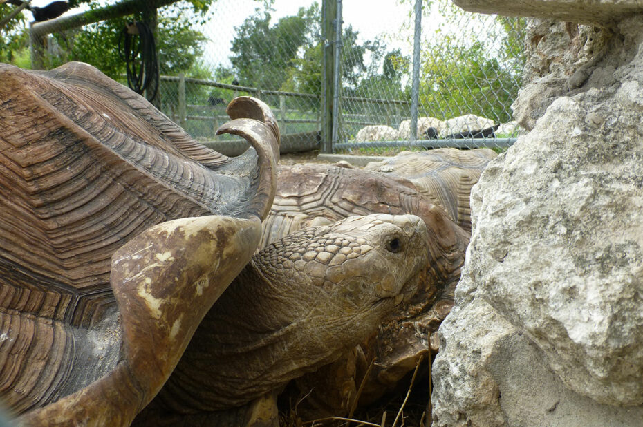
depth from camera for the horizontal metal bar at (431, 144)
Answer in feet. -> Around 12.2 feet.
